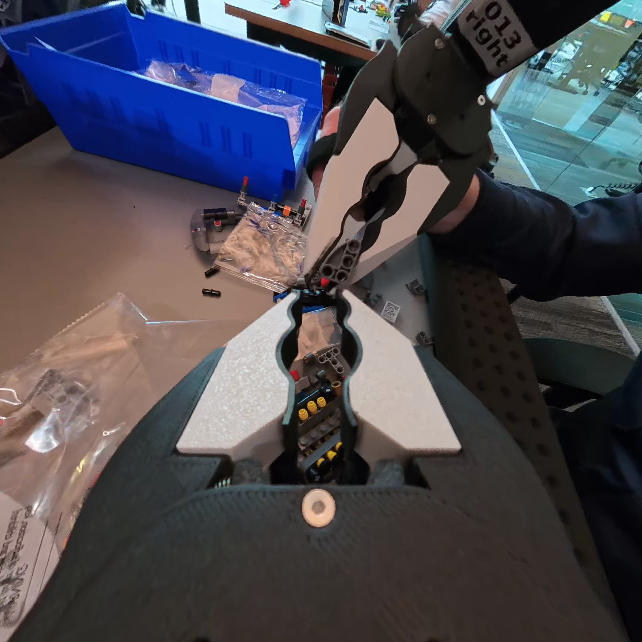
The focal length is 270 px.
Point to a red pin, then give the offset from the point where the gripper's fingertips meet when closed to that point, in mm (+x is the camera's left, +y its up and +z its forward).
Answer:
(324, 282), offset (-2, 6, -2)

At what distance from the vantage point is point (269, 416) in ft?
0.229

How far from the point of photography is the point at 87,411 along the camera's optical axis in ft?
0.601

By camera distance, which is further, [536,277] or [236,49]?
[236,49]

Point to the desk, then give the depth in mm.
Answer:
[87,243], 264 mm

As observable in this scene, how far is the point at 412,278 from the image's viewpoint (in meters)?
0.326

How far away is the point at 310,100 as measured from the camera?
417 mm

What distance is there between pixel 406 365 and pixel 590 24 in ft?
16.437

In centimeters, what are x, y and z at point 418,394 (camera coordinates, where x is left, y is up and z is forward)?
(-2.8, -2.1, 7.6)

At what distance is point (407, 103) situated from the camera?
0.491 feet

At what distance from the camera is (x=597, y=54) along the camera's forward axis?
9.612 feet

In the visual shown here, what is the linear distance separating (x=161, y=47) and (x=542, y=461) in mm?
670

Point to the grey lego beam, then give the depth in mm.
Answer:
(338, 261), 147 mm

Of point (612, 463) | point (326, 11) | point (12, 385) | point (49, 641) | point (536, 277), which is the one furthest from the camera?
point (326, 11)

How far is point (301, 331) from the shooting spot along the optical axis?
0.255 m

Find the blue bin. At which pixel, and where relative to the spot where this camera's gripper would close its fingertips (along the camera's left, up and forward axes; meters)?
(156, 114), offset (0.173, 0.201, 0.131)

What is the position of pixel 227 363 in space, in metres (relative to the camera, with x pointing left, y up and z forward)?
(0.030, -0.014, 0.087)

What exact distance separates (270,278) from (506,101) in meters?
4.585

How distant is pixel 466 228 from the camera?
290 mm

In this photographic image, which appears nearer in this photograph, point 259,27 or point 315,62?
point 315,62

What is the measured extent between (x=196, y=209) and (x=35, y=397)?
0.716 ft
